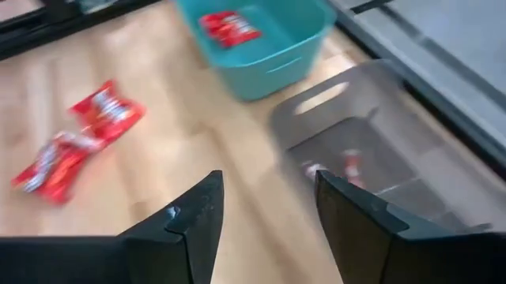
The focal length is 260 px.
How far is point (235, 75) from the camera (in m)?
0.28
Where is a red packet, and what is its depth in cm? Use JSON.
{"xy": [109, 113], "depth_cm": 32.7}
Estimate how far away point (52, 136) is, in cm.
33.6
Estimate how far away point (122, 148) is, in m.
0.32
